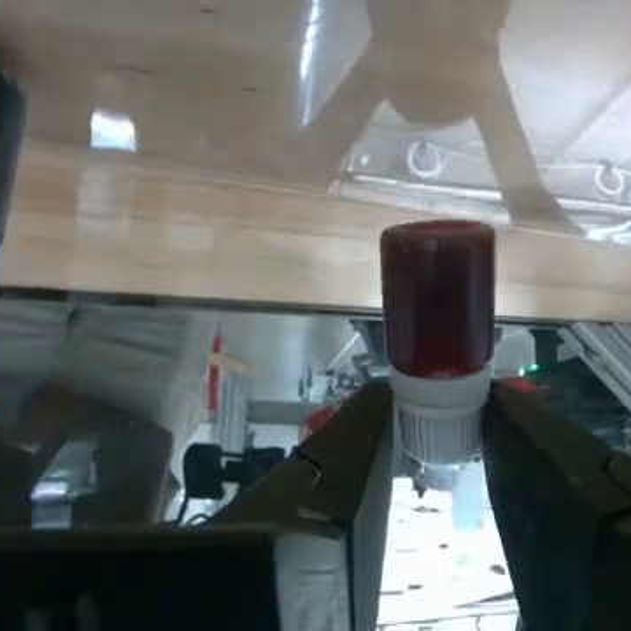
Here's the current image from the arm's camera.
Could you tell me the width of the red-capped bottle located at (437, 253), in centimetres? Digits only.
1.7
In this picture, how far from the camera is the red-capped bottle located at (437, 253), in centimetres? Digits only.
8.4
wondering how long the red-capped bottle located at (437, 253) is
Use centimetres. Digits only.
4.0
